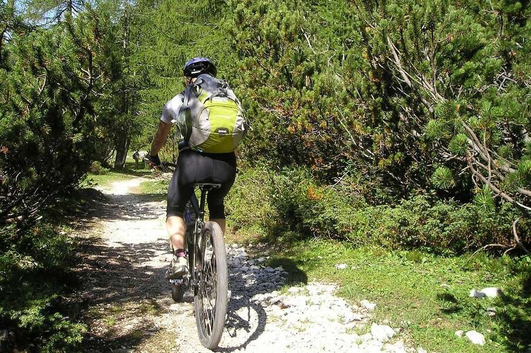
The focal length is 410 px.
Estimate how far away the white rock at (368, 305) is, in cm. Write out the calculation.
Edges: (359, 302), (375, 308)
Physical span ≈ 16.9 cm
Span in pixels = √((375 - 359)² + (308 - 302)²) = 17 px
Distance from the camera = focal length · physical span / span in pixels = 410 · 16.9 / 17 = 407.6 cm
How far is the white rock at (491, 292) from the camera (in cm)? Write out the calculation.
Edges: (480, 291), (500, 291)
Physical span ≈ 21.0 cm
Span in pixels = 500 - 480 = 20 px
Distance from the camera = focal length · physical span / span in pixels = 410 · 21.0 / 20 = 430.5 cm
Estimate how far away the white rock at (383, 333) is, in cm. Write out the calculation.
Edges: (370, 332), (395, 332)
Physical span ≈ 21.6 cm
Span in pixels = 395 - 370 = 25 px
Distance from the camera = focal length · physical span / span in pixels = 410 · 21.6 / 25 = 354.2 cm
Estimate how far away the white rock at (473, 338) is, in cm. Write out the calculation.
Edges: (465, 333), (485, 342)
Physical span ≈ 18.4 cm
Span in pixels = √((485 - 465)² + (342 - 333)²) = 22 px
Distance from the camera = focal length · physical span / span in pixels = 410 · 18.4 / 22 = 342.9 cm
